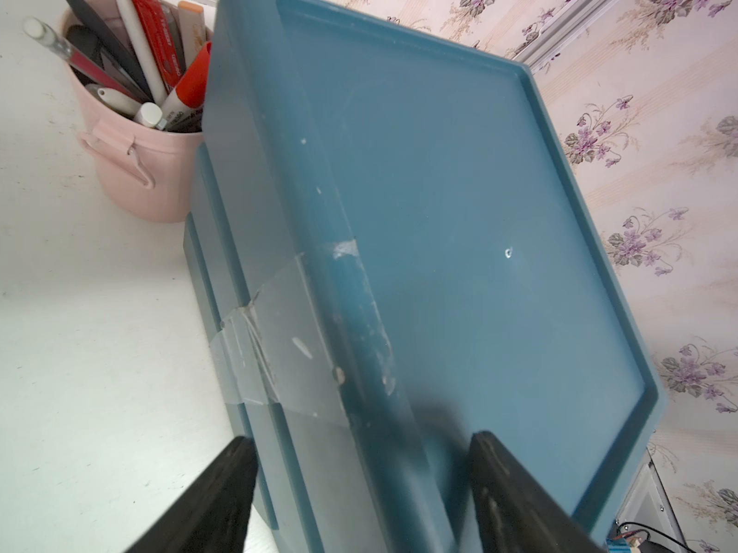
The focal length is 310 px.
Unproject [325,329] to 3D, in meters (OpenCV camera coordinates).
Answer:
(-0.011, 0.012, 0.078)

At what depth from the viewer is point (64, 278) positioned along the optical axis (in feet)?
0.728

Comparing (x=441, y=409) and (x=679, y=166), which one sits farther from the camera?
(x=679, y=166)

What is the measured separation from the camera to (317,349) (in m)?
0.082

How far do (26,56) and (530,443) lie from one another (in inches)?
16.90

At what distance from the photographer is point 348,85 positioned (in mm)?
118

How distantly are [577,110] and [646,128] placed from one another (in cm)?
12.7

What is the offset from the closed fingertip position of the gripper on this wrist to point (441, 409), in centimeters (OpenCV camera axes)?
(2.6, -0.8, 0.9)

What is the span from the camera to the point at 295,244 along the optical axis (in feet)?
0.274

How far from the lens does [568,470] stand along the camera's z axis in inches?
5.22

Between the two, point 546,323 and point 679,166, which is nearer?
point 546,323

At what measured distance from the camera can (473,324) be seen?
0.124 meters

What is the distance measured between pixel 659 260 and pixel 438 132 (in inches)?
26.68

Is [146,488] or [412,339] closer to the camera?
[412,339]

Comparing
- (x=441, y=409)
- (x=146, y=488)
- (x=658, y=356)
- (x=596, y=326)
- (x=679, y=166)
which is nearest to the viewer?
(x=441, y=409)

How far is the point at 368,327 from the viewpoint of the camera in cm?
7.9

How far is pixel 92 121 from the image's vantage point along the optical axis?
0.565 ft

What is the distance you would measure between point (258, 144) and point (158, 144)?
0.129 meters

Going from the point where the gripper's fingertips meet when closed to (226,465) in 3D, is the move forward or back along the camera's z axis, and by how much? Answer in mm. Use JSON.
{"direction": "back", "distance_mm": 17}

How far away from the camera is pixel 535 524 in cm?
6.3

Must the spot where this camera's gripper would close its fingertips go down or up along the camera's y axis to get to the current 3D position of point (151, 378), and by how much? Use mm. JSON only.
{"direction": "down", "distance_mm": 23}

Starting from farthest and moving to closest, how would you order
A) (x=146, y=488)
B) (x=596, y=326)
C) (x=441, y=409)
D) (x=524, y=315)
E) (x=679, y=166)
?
(x=679, y=166), (x=146, y=488), (x=596, y=326), (x=524, y=315), (x=441, y=409)

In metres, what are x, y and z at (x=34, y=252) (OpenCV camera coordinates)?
(-0.239, -0.016, 0.217)

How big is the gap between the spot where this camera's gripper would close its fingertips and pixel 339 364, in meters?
0.036

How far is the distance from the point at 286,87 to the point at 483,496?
126 millimetres

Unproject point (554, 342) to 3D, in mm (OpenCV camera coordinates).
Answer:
(90, 30, 152)

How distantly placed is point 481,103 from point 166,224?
0.261m
